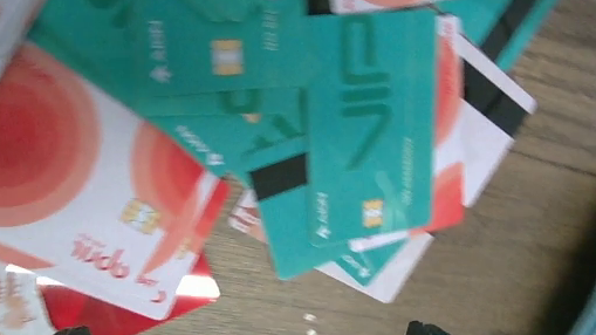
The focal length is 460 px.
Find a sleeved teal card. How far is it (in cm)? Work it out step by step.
Location: (371, 98)
Opposite edges: (372, 14), (372, 234)
Size in the image = 234 - 14 = 220 px
Physical size ≈ 8.4 cm
Distance = focal length · physical size / size in the image = 460 · 8.4 / 220 = 17.6 cm
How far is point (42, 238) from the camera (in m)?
0.143
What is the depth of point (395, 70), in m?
0.171
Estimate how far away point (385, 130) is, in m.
0.176
